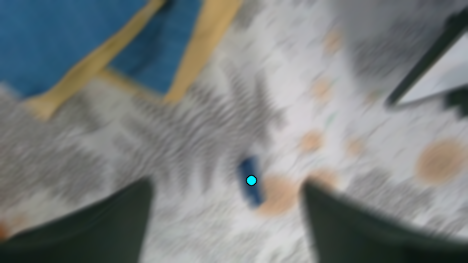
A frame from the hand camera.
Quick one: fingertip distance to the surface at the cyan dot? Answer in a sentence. The surface at the cyan dot is located 6.8 centimetres from the end effector's fingertips.
